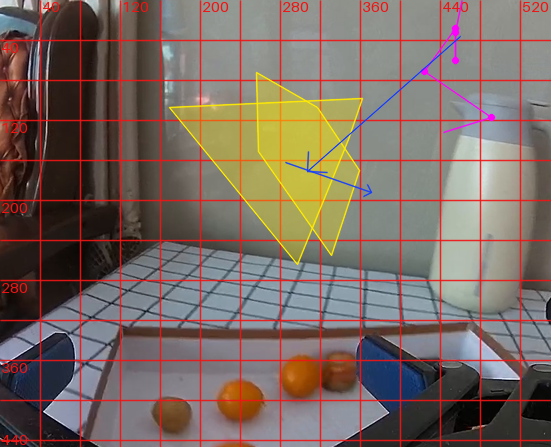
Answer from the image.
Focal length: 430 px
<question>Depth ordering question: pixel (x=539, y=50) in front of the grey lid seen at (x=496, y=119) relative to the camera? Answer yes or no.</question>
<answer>No.</answer>
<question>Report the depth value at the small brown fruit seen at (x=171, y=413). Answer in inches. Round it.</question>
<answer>11</answer>
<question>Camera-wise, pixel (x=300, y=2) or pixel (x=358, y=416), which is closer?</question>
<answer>pixel (x=358, y=416)</answer>
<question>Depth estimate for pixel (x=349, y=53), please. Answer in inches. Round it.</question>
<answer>25</answer>
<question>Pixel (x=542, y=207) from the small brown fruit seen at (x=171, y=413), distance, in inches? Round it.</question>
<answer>24</answer>
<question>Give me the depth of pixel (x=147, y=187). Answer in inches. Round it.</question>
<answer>29</answer>
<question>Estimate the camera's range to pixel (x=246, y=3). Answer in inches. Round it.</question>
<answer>25</answer>
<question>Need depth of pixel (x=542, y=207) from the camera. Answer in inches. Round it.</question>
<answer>24</answer>
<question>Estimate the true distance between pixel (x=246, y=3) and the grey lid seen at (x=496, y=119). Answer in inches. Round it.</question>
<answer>17</answer>
